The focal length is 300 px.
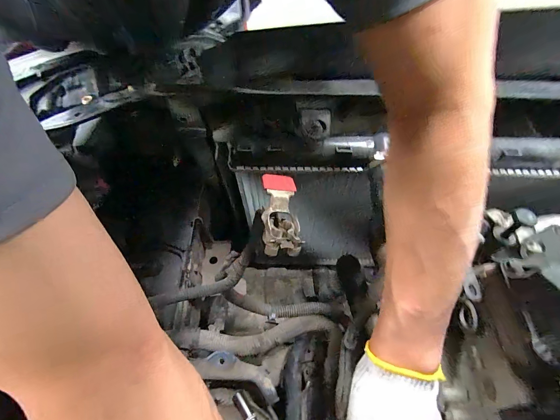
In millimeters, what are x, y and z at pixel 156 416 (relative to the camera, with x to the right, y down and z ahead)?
(-78, 131, 185)

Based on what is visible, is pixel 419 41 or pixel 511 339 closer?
pixel 419 41

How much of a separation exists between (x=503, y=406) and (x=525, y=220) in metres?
0.17

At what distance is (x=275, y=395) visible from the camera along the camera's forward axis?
1.137ft

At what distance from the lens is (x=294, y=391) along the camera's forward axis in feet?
1.30

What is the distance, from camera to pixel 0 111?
5.11 inches

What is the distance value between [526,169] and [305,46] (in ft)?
1.11

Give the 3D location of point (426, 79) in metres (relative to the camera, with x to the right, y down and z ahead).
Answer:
(0.106, -0.094, 0.216)

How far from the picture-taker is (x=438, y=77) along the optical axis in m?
0.21

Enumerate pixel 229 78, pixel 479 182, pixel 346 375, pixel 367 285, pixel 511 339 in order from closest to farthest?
1. pixel 479 182
2. pixel 511 339
3. pixel 346 375
4. pixel 229 78
5. pixel 367 285

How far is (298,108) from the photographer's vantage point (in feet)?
1.31

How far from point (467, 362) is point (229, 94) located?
0.44 meters

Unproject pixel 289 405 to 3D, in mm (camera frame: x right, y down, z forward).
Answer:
(13, 262, 390)

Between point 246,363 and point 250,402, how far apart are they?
0.222ft

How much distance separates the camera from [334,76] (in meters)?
0.36

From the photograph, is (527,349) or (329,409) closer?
(527,349)

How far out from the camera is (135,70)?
40.0 centimetres

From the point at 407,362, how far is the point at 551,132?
0.38 m

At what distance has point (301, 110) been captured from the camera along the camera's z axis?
39.9cm

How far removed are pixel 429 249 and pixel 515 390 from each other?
0.468 feet

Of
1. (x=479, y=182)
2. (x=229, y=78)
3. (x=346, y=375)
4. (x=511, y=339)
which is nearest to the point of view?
(x=479, y=182)

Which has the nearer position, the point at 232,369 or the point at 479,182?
the point at 479,182

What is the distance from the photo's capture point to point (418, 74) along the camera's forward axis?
0.719 feet
